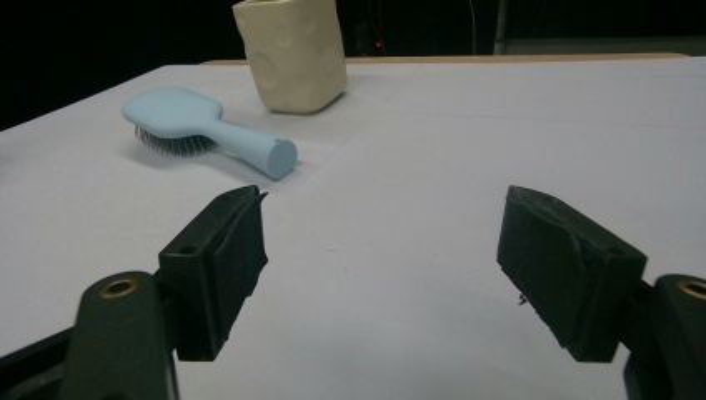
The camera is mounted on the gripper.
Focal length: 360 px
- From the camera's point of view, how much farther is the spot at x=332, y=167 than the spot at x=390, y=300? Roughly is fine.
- 11 cm
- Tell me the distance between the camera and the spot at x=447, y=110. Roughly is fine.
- 34 cm
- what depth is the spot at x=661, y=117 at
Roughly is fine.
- 27 cm
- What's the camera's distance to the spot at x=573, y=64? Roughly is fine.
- 38 cm
